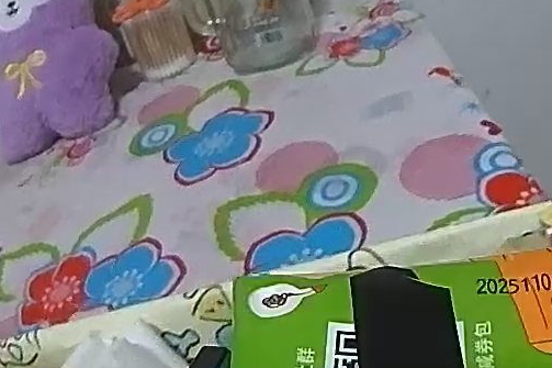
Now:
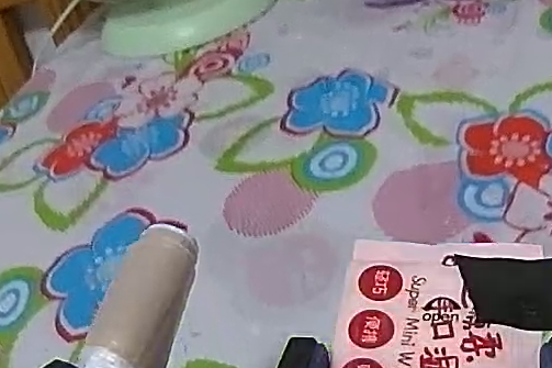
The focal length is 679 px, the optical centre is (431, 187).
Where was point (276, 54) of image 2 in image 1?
out of view
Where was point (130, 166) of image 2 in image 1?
out of view
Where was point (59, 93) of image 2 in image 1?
out of view
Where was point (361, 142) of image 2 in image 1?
out of view
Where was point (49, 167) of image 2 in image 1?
out of view
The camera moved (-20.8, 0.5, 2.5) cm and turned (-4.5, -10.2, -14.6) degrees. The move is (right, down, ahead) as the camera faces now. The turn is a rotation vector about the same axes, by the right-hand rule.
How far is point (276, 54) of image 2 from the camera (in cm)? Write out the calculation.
Same point in image 1: out of view, so can't triangulate
Depth ≈ 50.0 cm
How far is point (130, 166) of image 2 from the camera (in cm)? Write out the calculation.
Same point in image 1: out of view, so can't triangulate
Depth ≈ 40.4 cm
